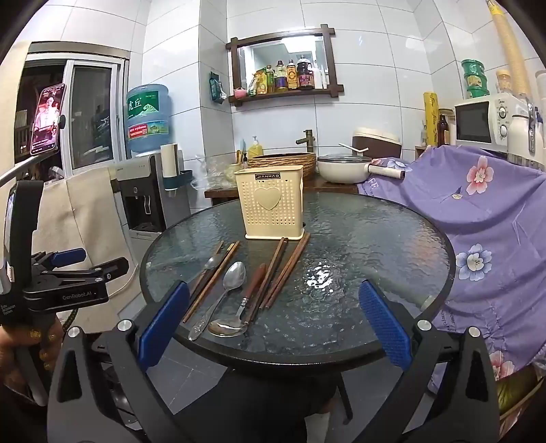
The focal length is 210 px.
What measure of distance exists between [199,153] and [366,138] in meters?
0.924

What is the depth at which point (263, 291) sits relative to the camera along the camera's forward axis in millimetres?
296

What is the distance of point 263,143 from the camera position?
1391 mm

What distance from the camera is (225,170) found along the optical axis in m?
1.140

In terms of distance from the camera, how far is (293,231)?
45.5 cm

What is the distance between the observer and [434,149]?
2.774 ft

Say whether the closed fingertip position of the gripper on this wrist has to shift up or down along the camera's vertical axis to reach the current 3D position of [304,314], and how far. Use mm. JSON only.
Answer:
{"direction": "down", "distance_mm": 86}

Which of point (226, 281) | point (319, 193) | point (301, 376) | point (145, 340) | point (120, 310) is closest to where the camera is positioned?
point (145, 340)

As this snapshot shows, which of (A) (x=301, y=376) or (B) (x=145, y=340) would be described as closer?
(B) (x=145, y=340)

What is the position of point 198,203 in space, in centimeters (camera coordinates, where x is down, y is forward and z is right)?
(-9.8, 121.1, -45.0)

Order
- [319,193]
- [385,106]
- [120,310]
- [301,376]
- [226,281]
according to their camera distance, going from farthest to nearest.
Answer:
[385,106] → [120,310] → [319,193] → [226,281] → [301,376]

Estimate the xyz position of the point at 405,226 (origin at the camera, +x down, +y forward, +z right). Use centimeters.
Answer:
(1.8, 46.2, 34.2)

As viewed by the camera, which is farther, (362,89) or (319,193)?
(362,89)

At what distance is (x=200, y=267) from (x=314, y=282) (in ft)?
0.705

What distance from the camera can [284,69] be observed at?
1.106 metres

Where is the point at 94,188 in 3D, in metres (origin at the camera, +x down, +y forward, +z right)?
(-0.168, 0.822, -0.970)

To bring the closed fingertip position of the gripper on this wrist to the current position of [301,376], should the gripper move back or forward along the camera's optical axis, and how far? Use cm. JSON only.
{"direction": "forward", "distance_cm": 4.9}

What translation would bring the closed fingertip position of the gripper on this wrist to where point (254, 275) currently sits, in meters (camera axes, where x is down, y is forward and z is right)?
(0.052, 0.199, -0.030)

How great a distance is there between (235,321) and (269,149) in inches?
51.77

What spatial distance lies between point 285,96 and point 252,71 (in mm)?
342

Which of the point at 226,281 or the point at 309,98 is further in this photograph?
the point at 309,98

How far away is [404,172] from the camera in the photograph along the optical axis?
0.758 metres

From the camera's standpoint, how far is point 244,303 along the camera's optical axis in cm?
26.8

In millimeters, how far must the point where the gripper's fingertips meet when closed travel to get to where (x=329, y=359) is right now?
131

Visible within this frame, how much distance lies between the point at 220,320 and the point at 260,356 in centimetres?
6.6

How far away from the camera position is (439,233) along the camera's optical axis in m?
0.397

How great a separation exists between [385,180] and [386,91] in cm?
75.1
